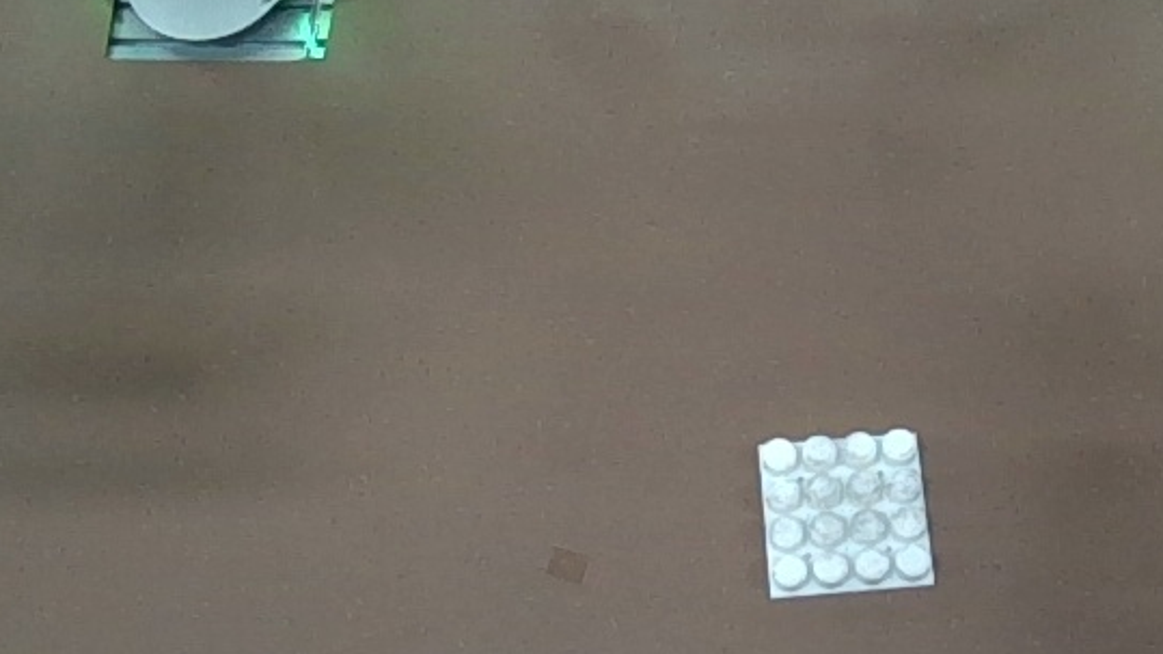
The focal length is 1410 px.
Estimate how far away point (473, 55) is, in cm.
126.4
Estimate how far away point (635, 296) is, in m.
1.190
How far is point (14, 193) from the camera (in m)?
1.221
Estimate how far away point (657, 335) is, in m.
1.176
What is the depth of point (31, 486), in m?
1.133
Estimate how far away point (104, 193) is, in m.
1.221
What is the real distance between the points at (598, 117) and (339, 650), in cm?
51.7
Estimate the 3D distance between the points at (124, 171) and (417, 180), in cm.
25.6
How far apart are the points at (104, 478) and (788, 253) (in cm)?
58.9
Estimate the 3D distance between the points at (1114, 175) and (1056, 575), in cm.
37.4
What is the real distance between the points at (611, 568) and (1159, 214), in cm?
55.9
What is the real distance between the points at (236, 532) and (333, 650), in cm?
13.1
